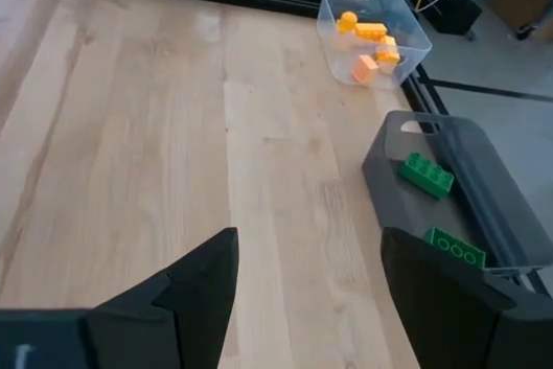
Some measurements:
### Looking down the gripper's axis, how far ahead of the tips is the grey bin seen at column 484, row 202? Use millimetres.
Approx. 275 mm

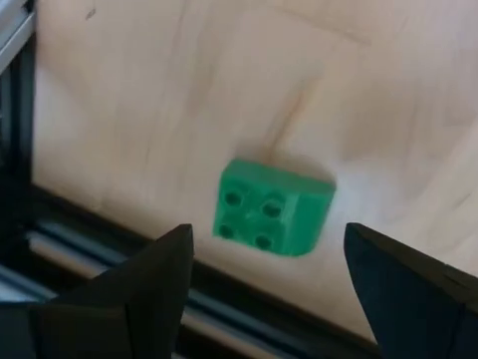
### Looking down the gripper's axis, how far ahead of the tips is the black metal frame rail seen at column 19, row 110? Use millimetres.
Approx. 68 mm

